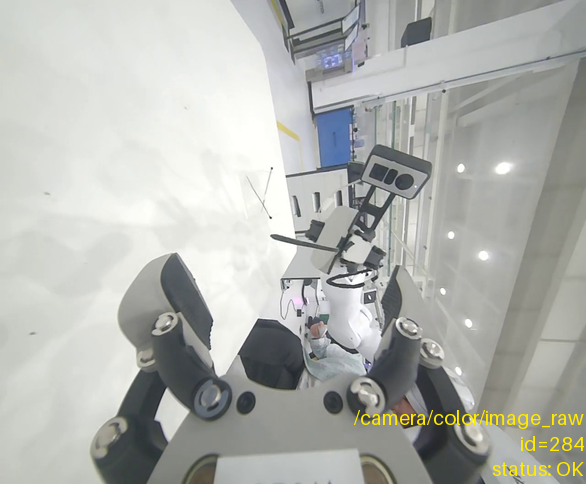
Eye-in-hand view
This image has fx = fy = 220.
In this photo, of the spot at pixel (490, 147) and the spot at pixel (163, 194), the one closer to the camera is the spot at pixel (163, 194).
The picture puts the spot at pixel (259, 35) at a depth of 1.88 m.
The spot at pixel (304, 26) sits 2.60 m from the camera.
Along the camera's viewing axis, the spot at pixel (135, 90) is 0.20 m out.
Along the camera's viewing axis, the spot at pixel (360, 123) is 4.32 m out.
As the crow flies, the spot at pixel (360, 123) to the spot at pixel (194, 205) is 5.14 m.
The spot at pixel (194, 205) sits 0.27 m from the camera.
